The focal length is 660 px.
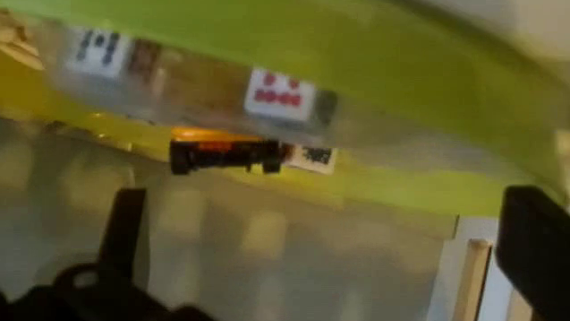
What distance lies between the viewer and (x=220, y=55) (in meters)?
0.109

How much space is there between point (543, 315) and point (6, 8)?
0.125 meters

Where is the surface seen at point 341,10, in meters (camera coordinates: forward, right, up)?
(0.119, 0.010, 0.027)

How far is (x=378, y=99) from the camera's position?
121mm

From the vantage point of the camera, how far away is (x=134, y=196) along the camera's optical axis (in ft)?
0.488

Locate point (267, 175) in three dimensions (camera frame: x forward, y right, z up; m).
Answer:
(0.329, -0.009, -0.007)

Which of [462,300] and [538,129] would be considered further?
[462,300]

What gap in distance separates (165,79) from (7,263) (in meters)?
0.199

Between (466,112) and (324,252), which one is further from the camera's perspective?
(324,252)

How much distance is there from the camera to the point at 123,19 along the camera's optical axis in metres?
0.105

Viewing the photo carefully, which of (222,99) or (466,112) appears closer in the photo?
(466,112)

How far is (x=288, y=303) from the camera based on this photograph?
1.163 ft

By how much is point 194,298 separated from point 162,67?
0.665 feet

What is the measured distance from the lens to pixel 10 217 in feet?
1.027

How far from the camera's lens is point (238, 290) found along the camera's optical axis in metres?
0.347

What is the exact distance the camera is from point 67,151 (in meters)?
0.316

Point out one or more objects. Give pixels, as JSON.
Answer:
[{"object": "toy car", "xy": [227, 151]}]

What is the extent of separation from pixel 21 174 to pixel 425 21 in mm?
243
